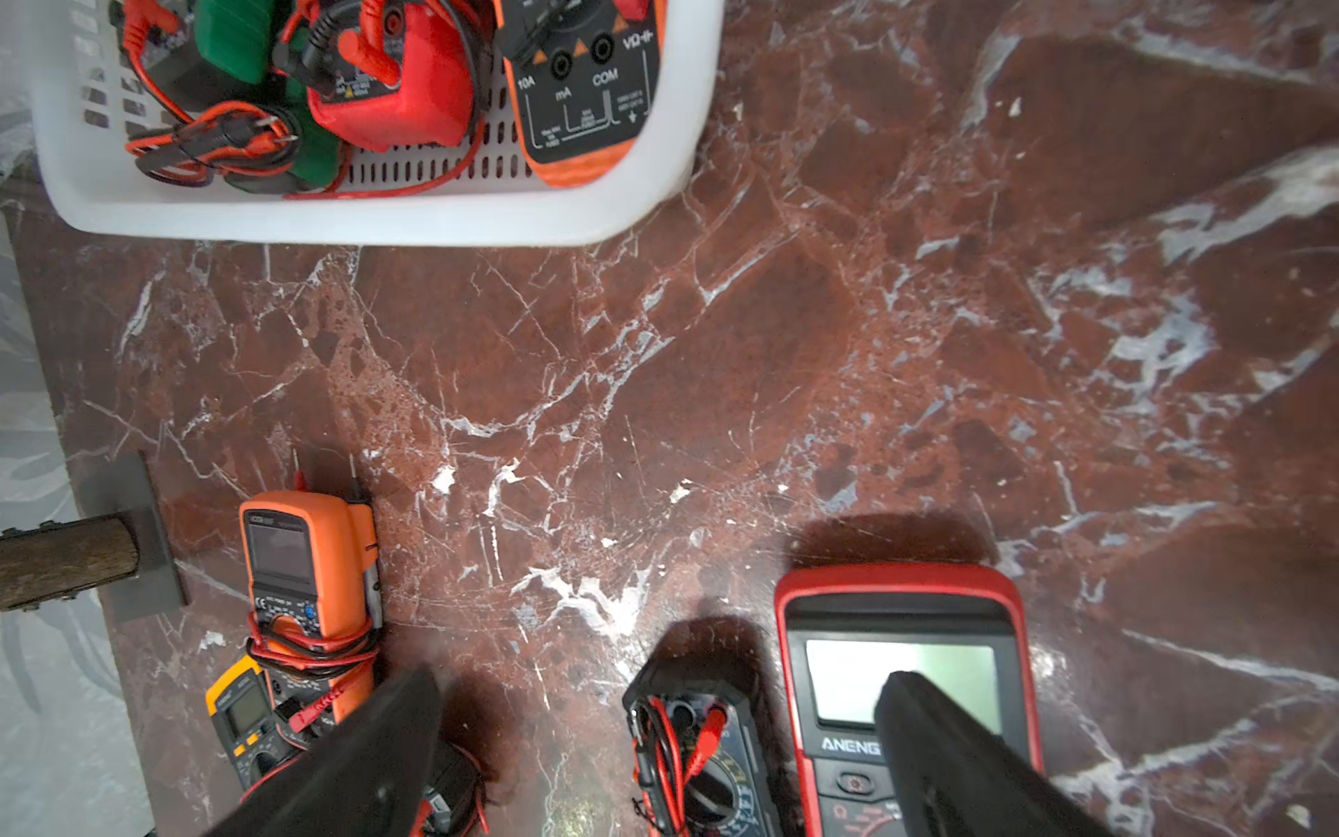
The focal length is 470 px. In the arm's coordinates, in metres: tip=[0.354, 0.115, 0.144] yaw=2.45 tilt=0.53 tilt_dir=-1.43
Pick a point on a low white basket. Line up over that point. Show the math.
Low white basket: pixel (490, 210)
Going straight down, the gripper lands at: (771, 503)
Offset right in the picture ≈ -0.066 m
Offset up in the picture ≈ 0.102 m
Picture right, in the arm's axes = (cos(yaw), sin(yaw)) = (cos(2.45), sin(2.45)) = (-0.770, 0.638)
Picture up, in the arm's axes = (-sin(yaw), cos(yaw)) = (-0.638, -0.770)
Move = offset right · picture right + offset up · picture up = -0.066 · (-0.770, 0.638) + 0.102 · (-0.638, -0.770) = (-0.014, -0.121) m
New position = tip + move = (0.354, 0.115) + (-0.014, -0.121) = (0.340, -0.006) m
Length of the move = √((-0.014)² + (-0.121)²) = 0.122 m
Lined up before the move (within 0.02 m)? 0.122 ≥ 0.02, so no
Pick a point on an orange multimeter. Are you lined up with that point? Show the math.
Orange multimeter: pixel (309, 536)
Going straight down, the gripper lands at: (771, 503)
Offset right in the picture ≈ -0.271 m
Offset up in the picture ≈ -0.038 m
Picture right, in the arm's axes = (cos(yaw), sin(yaw)) = (cos(2.45), sin(2.45)) = (-0.770, 0.638)
Picture up, in the arm's axes = (-sin(yaw), cos(yaw)) = (-0.638, -0.770)
Move = offset right · picture right + offset up · picture up = -0.271 · (-0.770, 0.638) + (-0.038) · (-0.638, -0.770) = (0.233, -0.144) m
New position = tip + move = (0.354, 0.115) + (0.233, -0.144) = (0.587, -0.029) m
Length of the move = √(0.233² + (-0.144)²) = 0.274 m
Lined up (within 0.02 m)? 0.274 ≥ 0.02, so no
